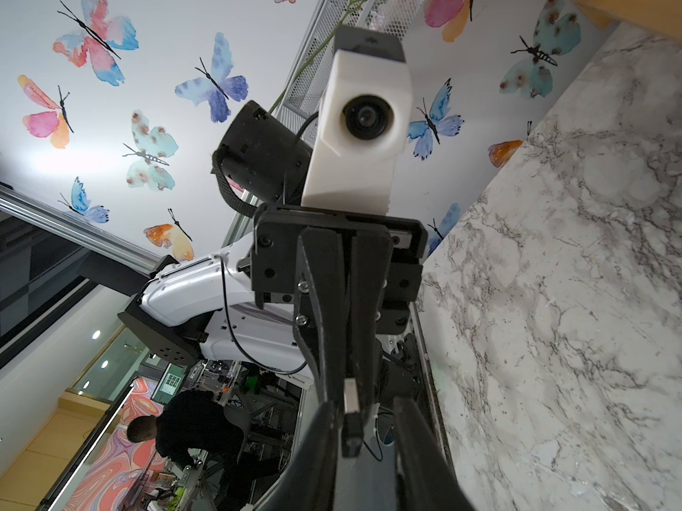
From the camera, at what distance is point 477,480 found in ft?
1.066

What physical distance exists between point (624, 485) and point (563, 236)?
243 mm

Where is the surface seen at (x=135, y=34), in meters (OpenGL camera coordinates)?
(-0.366, 0.370, -0.542)

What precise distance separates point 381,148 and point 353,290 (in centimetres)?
5.5

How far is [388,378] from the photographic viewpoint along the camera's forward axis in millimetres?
445

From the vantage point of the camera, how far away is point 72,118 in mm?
603

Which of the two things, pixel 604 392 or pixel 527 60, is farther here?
pixel 527 60

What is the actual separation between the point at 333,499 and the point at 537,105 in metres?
0.688

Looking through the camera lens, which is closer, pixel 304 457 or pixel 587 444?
pixel 304 457

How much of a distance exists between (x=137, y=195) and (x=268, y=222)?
26.41 inches

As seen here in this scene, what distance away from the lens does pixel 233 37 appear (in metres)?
0.536

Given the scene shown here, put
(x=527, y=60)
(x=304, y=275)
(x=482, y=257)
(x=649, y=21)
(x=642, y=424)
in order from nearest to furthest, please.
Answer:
(x=304, y=275) < (x=642, y=424) < (x=649, y=21) < (x=482, y=257) < (x=527, y=60)

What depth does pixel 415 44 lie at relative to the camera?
1.681ft

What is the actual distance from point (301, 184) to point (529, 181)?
1.362 feet

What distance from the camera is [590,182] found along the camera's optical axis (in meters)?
0.350

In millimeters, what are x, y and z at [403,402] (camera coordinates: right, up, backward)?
(20, -42, -89)

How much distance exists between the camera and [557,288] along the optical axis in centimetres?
33.2

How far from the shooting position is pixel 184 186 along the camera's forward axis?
2.170ft

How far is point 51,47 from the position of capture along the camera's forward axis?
0.555 metres

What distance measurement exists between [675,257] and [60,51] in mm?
932

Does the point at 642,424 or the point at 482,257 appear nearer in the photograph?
the point at 642,424

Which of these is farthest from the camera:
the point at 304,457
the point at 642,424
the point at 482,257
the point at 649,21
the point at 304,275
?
the point at 482,257

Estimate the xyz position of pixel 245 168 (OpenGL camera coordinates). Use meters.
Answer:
(-0.060, 0.052, -0.191)
